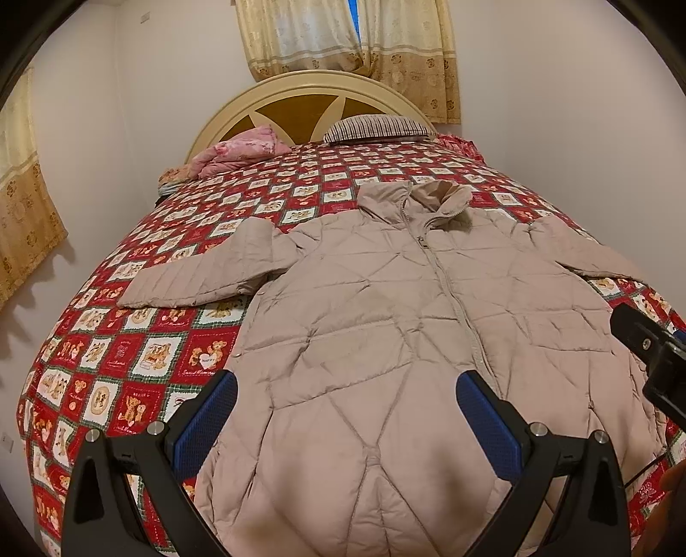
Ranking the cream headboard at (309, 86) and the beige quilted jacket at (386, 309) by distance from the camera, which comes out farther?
the cream headboard
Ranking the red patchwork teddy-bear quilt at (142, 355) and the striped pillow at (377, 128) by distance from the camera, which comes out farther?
the striped pillow
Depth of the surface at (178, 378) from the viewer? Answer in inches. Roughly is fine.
Around 11 inches.
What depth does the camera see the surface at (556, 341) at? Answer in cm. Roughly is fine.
Depth: 21 centimeters.
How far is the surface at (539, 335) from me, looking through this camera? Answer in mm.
Around 215 millimeters.
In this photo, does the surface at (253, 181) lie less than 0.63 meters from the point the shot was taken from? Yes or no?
No
